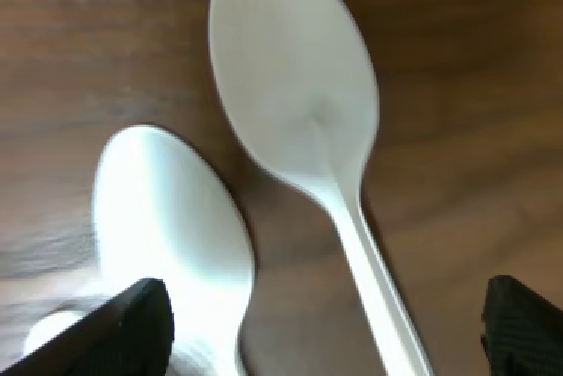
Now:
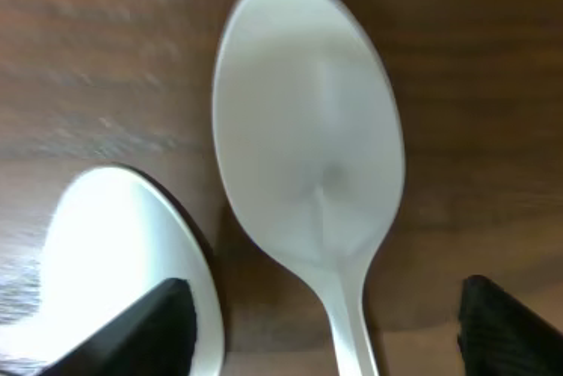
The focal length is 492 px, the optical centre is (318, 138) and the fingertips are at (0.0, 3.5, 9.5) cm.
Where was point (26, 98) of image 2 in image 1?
[58, 80]
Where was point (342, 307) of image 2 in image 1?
[345, 212]
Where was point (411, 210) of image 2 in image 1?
[389, 126]
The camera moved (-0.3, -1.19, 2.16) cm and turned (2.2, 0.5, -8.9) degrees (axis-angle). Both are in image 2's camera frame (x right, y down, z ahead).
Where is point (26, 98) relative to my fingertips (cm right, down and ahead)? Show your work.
Match in image 1: (58, 80)
Lens distortion: small
Corrected for the turn = (58, 80) rotated by (-2.2, -0.5, 8.9) degrees = (65, 59)
Shift in x = 65 - 26 = 39 px
Pixels from centre = 65 - 318 = -253 px
Depth = (focal length * move right - pixels from centre * move ahead) / shift = (492 * (-0.3) - (-253) * 2.16) / 39 = (-147.6 - (-546.48)) / 39 = 398.88 / 39 = 10.2 cm
Right of the camera = (x - centre x) * depth / focal length = (26 - 318) * 10.2 / 492 = -6.1 cm
Down from the camera = (y - centre y) * depth / focal length = (98 - 138) * 10.2 / 492 = -0.8 cm
From the fingertips = (right, down, depth) - fingertips = (-6.1, -0.8, 10.2) - (0.0, 3.5, 9.5) = (-6.1, -4.3, 0.7) cm
Would closing now pinch that exact spot? no
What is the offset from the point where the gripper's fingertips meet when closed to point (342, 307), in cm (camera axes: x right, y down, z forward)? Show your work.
Match in image 1: (345, 212)
Lens distortion: small
Corrected for the turn = (345, 212) rotated by (-2.2, -0.5, 8.9) degrees = (328, 234)
Shift in y = 234 - 307 = -73 px
Pixels from centre = 234 - 138 = 96 px
Depth = (focal length * move down - pixels from centre * move ahead) / shift = (492 * (-1.19) - 96 * 2.16) / (-73) = (-585.48 - 207.36) / (-73) = -792.84 / (-73) = 10.9 cm
Right of the camera = (x - centre x) * depth / focal length = (342 - 318) * 10.9 / 492 = 0.5 cm
Down from the camera = (y - centre y) * depth / focal length = (307 - 138) * 10.9 / 492 = 3.7 cm
From the fingertips = (right, down, depth) - fingertips = (0.5, 3.7, 10.9) - (0.0, 3.5, 9.5) = (0.5, 0.2, 1.4) cm
Would closing now pinch that exact spot? maybe
